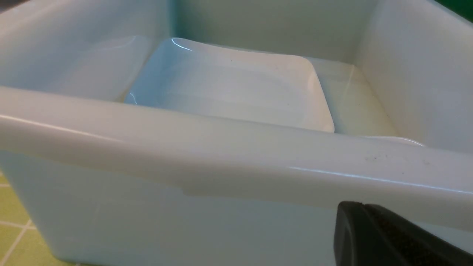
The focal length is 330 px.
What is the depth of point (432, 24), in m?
0.382
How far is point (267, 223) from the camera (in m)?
0.168
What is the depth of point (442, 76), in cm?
35.7
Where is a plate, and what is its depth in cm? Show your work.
Position in the image: (237, 89)
Opposite edges: (142, 69), (324, 97)
Size in pixels = √((324 - 142)² + (97 - 69)²) = 184 px
Actual size ≈ 24.9 cm
Distance from the camera = focal length · actual size / size in pixels = 330 · 24.9 / 184 = 44.7 cm
